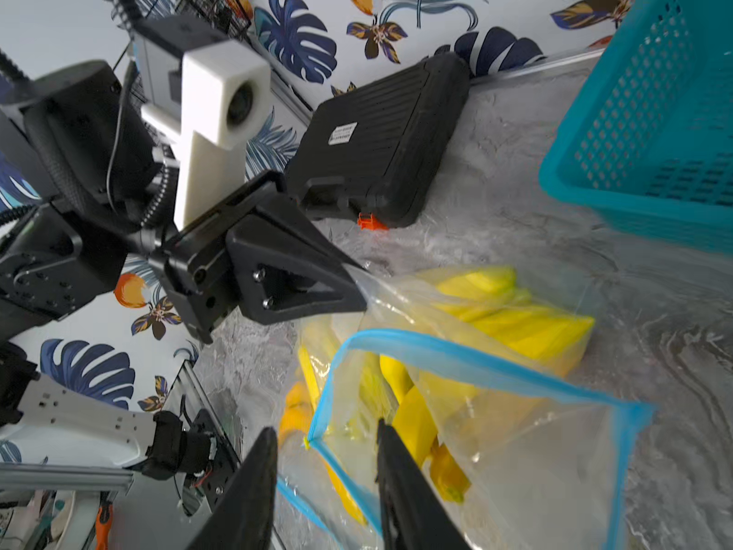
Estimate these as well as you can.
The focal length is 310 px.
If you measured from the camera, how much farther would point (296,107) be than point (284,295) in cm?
66cm
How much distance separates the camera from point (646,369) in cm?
29cm
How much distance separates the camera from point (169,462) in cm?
47cm
